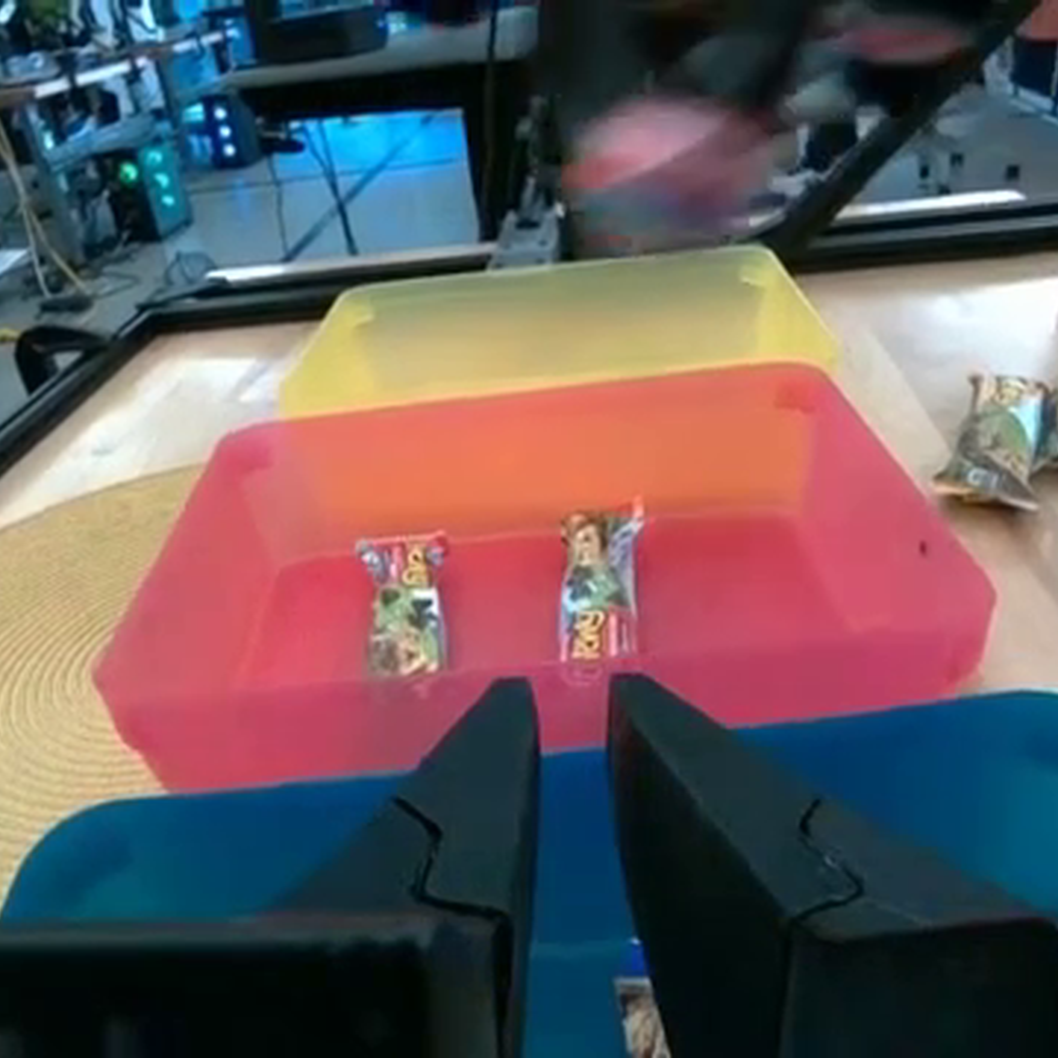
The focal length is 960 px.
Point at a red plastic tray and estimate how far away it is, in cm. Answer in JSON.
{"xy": [815, 601], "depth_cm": 37.2}
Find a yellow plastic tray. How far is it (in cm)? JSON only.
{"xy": [530, 327], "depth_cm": 57.5}
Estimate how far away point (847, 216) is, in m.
0.782
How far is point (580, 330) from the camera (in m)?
0.571
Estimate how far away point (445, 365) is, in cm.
58.1
